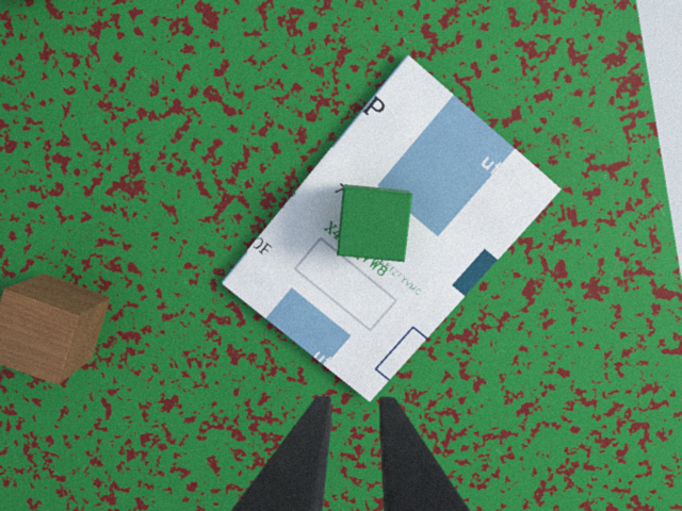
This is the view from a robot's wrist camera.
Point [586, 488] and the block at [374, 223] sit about 23.8 cm from each other.
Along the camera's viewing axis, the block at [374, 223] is 31.8 cm out.
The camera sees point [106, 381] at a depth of 38.7 cm.
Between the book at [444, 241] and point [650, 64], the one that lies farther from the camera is point [650, 64].
